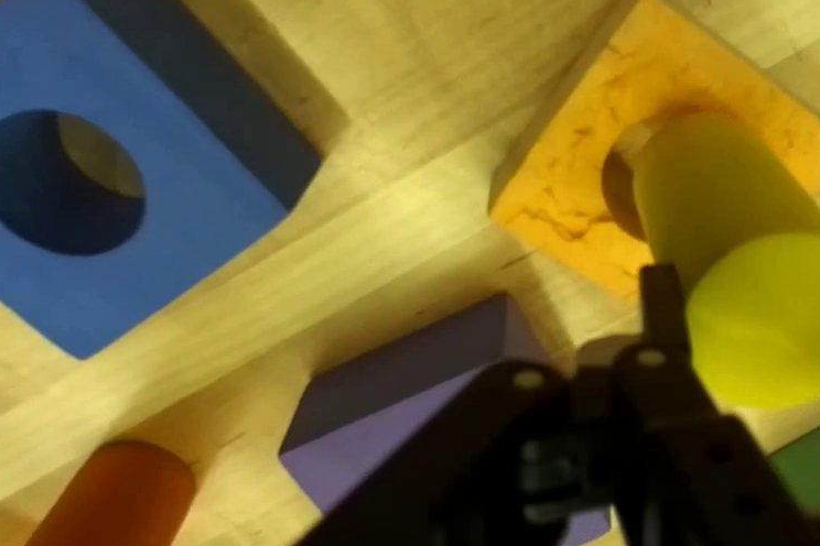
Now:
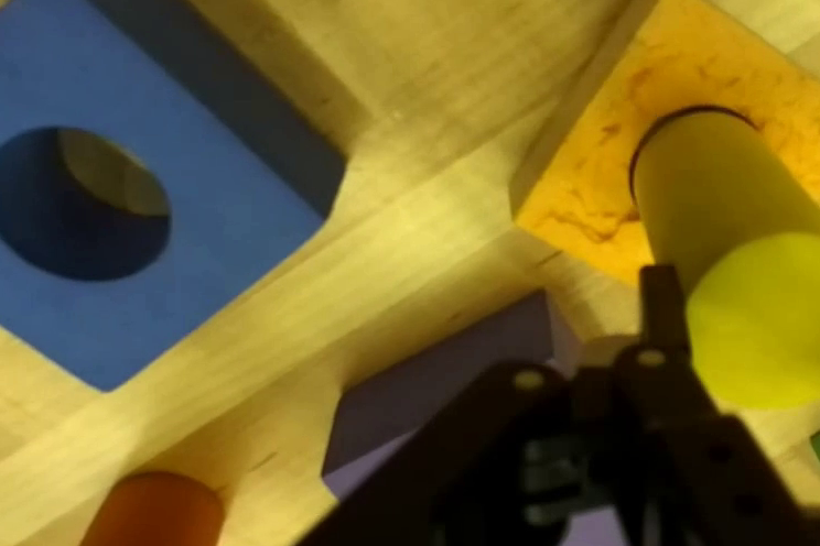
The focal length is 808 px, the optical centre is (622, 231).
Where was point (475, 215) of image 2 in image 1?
[445, 215]
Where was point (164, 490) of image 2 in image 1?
[139, 459]
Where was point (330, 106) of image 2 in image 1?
[308, 105]
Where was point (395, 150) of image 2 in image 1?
[369, 149]
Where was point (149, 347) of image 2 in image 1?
[122, 320]
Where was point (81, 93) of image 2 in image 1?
[68, 80]
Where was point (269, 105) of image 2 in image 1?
[249, 100]
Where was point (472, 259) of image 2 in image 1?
[440, 258]
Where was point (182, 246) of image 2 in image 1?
[155, 226]
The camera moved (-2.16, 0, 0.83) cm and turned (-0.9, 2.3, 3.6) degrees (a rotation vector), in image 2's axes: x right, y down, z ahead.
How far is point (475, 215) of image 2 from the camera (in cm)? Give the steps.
In image 1: (445, 215)
Lens distortion: small
With the camera's turn undone = (445, 215) rotated by (0.9, -2.3, -3.6) degrees = (410, 214)
Parallax in x = 410 - 475 = -65 px
Pixels from centre = 410 - 622 = -212 px
Depth = (focal length * move right - pixels from centre * move ahead) / parallax = (808 * (-2.16) - (-212) * 0.83) / (-65) = (-1745.28 - (-175.96)) / (-65) = -1569.32 / (-65) = 24.1 cm
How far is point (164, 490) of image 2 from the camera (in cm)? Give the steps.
In image 1: (139, 459)
Lens distortion: small
With the camera's turn undone = (139, 459) rotated by (0.9, -2.3, -3.6) degrees = (112, 482)
Parallax in x = 112 - 164 = -52 px
Pixels from centre = 112 - 622 = -510 px
Depth = (focal length * move right - pixels from centre * move ahead) / parallax = (808 * (-2.16) - (-510) * 0.83) / (-52) = (-1745.28 - (-423.3)) / (-52) = -1321.98 / (-52) = 25.4 cm
